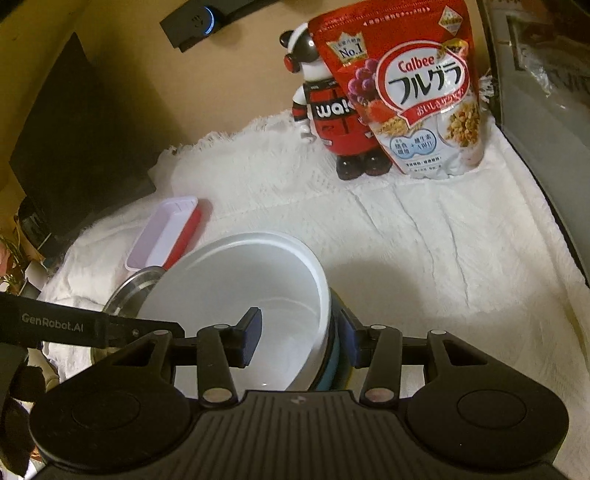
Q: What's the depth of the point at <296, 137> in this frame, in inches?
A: about 18.1 in
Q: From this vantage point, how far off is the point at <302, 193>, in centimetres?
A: about 42.2 cm
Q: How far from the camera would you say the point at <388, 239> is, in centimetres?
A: about 29.9 cm
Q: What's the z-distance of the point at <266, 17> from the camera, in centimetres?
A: about 32.5 cm
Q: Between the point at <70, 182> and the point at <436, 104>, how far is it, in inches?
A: about 32.6 in
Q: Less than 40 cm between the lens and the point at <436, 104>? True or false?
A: true
